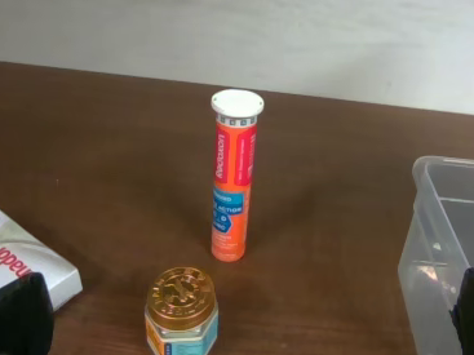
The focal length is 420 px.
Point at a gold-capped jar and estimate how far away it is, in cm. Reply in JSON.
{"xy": [181, 301], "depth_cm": 23.8}
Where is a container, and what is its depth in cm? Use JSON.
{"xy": [235, 103], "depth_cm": 27.7}
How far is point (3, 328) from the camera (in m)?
0.077
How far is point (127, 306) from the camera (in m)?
0.290
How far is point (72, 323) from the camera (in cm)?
27.6
